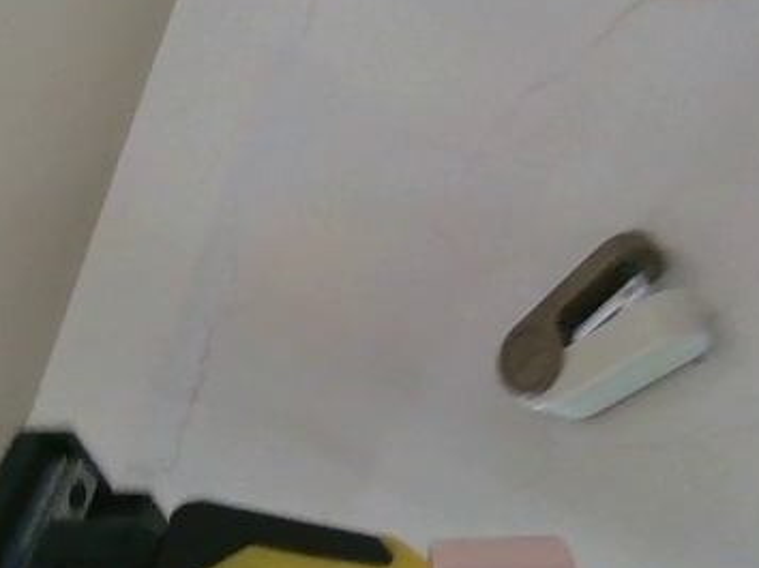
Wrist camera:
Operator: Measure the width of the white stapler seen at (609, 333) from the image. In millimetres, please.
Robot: Maybe 42 mm.
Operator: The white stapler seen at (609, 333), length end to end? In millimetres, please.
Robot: I'd put the white stapler seen at (609, 333) at 61 mm.
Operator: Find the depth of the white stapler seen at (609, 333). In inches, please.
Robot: Depth: 10.2 in.
